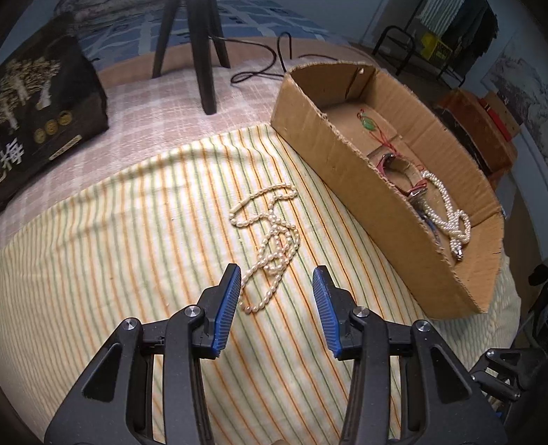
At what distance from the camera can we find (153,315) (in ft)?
0.391

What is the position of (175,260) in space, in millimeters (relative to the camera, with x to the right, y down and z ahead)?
(-68, 26, 137)

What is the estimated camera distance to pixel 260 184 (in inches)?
6.75

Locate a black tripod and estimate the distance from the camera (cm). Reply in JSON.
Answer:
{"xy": [201, 47], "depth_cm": 15.3}

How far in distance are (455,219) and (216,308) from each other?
26.7cm

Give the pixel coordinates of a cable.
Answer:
(271,64)

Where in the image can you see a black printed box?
(39, 110)

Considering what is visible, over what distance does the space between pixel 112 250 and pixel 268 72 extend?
28.4 cm

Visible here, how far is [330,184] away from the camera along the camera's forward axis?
0.176m

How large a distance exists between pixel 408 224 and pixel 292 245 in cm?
8.3

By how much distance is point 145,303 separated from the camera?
0.121m

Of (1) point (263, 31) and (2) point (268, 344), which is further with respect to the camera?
(1) point (263, 31)

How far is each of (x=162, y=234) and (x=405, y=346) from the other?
158mm

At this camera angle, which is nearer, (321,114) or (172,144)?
(321,114)

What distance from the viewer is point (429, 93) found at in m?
1.278

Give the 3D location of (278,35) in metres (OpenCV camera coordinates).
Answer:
(0.009, -0.433, 0.362)

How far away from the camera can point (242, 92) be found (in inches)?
8.74

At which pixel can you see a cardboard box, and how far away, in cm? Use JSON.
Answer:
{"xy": [349, 162], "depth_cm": 13.5}

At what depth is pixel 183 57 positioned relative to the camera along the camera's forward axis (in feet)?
0.789

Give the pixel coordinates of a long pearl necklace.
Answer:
(271, 236)

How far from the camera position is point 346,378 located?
12.4cm

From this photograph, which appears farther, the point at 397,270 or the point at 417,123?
the point at 417,123

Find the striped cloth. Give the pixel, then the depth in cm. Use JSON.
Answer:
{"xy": [134, 240], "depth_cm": 13.4}
